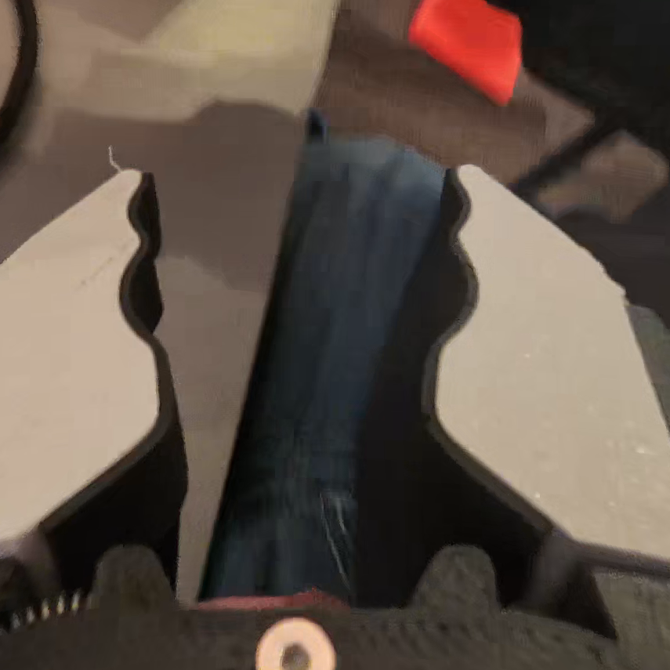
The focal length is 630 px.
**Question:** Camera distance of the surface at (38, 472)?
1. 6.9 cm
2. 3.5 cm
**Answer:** 1

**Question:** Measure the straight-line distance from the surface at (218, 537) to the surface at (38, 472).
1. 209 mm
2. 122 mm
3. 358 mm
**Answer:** 1

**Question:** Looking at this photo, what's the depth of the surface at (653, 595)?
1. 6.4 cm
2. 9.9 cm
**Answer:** 1

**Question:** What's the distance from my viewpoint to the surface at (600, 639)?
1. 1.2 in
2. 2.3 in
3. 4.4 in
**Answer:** 2

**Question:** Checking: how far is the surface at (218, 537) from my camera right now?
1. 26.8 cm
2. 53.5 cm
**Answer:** 1

